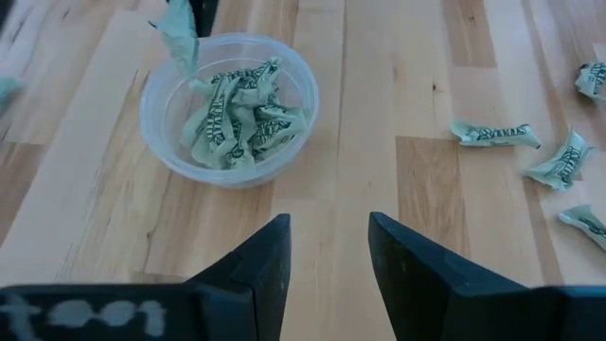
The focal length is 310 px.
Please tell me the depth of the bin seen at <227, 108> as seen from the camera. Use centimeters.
18.6
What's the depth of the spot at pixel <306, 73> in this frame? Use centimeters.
19.0
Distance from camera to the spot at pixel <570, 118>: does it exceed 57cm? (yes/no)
no
